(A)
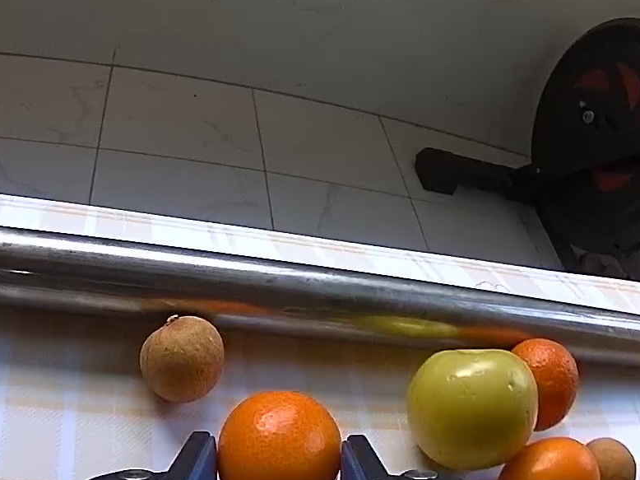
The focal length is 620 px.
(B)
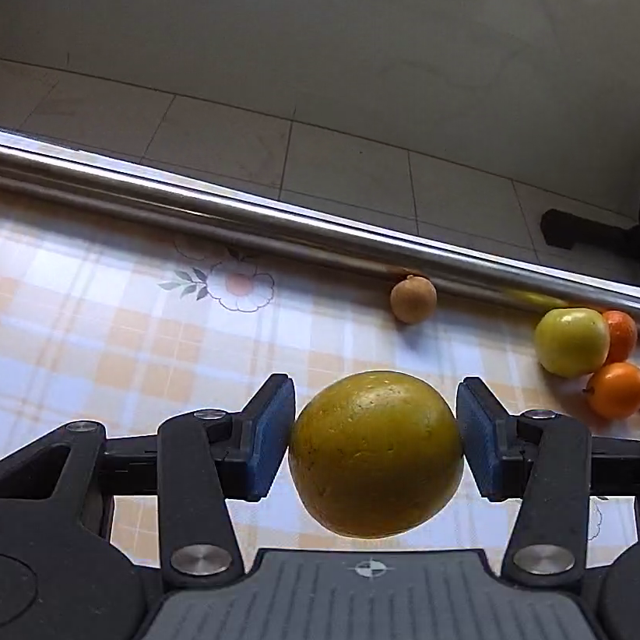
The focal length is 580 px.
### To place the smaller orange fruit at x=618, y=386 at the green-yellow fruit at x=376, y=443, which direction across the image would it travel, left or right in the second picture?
Left.

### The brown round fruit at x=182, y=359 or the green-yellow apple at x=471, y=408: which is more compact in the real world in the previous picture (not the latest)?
The brown round fruit.

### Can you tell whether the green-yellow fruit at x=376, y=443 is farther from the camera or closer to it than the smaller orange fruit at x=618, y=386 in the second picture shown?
Closer.

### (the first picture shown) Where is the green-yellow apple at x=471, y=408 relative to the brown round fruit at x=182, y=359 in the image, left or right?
Right.

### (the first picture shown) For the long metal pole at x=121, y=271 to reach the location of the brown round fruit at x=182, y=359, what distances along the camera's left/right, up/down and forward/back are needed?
Right 2 centimetres, down 3 centimetres, back 1 centimetre.

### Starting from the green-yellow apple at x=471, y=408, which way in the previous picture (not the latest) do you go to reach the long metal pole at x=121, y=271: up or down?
Up.

